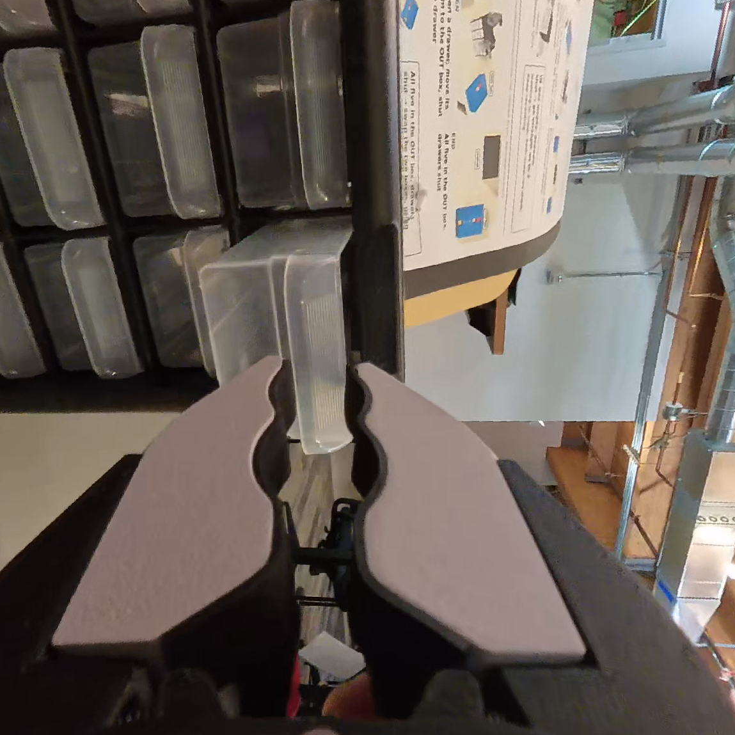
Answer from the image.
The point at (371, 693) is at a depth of 15.4 centimetres.
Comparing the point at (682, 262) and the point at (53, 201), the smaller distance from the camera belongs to the point at (53, 201).
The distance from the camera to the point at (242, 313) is 13.8 centimetres.
